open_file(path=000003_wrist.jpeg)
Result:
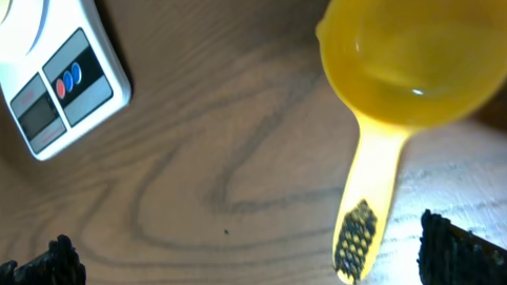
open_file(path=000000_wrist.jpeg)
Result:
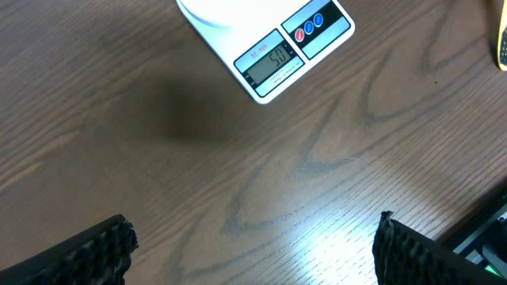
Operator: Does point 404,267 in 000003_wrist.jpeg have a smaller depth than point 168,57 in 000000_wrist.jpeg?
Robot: yep
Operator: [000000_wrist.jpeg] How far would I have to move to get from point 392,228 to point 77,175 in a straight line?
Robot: 35.8 centimetres
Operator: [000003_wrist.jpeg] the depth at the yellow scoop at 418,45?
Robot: 14.5 centimetres
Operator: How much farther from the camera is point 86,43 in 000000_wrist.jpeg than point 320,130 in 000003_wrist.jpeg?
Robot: 15.9 centimetres
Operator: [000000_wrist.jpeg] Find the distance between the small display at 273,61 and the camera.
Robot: 30.4 centimetres
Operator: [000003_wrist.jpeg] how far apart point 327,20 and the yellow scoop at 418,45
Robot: 4.2 centimetres
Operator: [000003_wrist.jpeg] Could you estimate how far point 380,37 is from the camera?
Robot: 14.9 centimetres
